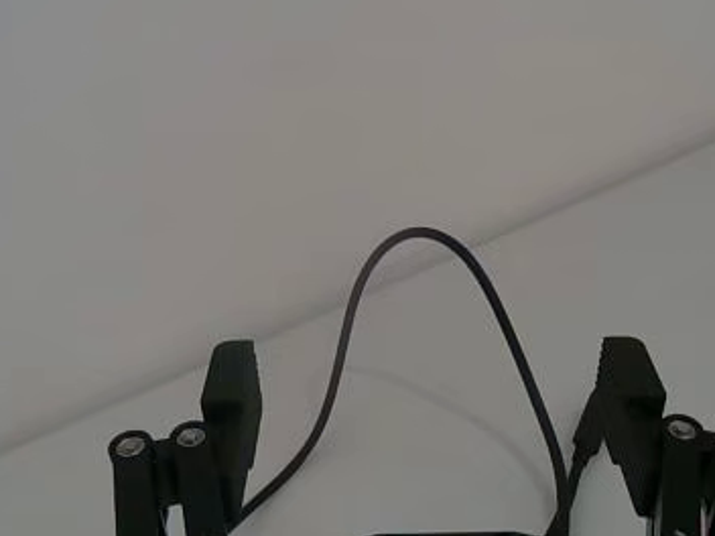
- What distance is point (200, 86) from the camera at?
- About 39.2 cm
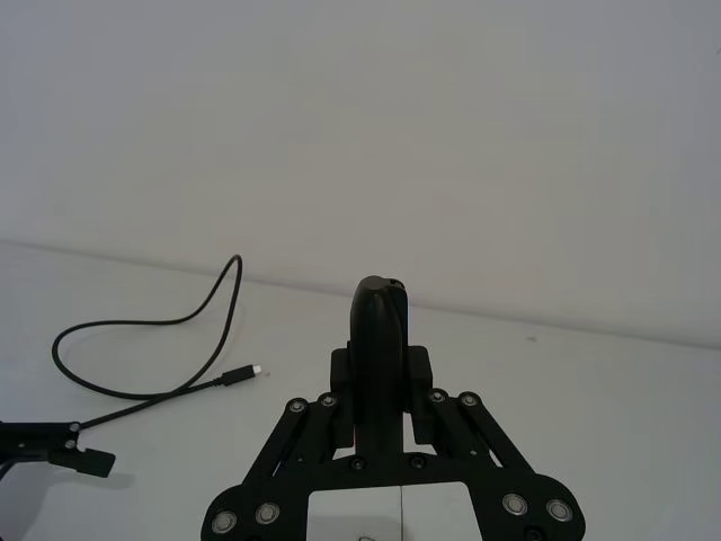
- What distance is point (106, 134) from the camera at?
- About 55.3 cm
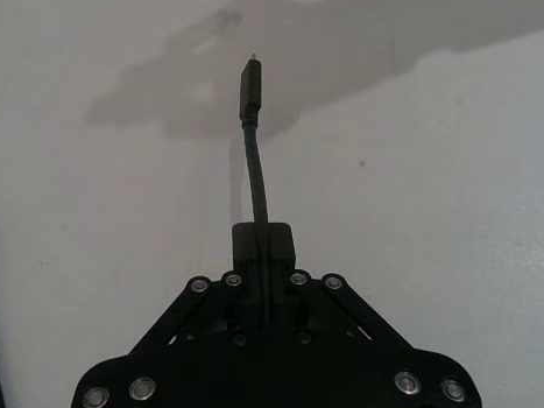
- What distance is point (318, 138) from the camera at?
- About 20.6 cm
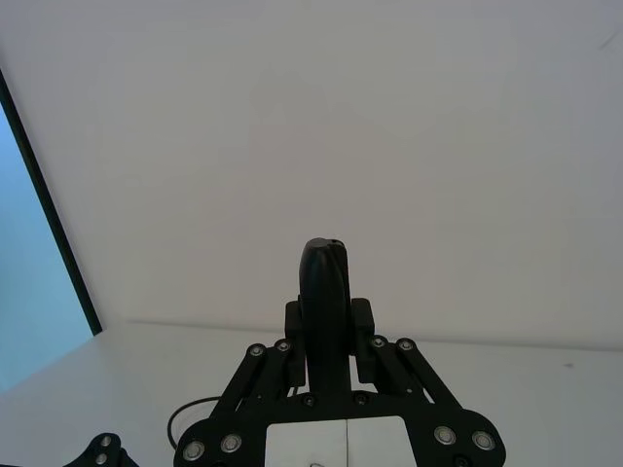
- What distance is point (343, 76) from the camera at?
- About 49.0 cm
